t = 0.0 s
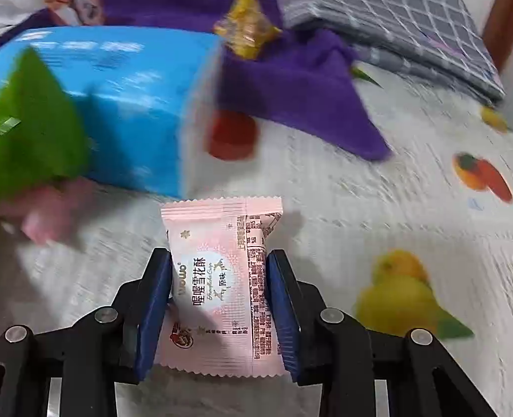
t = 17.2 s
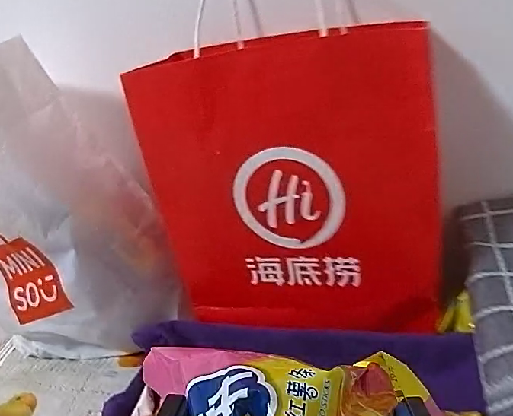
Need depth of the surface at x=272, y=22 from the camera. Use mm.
about 404 mm

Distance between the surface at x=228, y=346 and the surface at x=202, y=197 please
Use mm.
about 140 mm

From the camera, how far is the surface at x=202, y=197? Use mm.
about 375 mm

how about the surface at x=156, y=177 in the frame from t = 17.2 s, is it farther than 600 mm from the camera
nope

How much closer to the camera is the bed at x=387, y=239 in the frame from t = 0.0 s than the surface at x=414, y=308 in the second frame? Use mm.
204 mm

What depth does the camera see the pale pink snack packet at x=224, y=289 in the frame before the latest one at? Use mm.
about 108 mm

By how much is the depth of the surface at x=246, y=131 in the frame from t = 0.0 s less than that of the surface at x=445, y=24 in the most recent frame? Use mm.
167 mm

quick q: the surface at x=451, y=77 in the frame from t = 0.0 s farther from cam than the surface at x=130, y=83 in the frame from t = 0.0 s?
yep

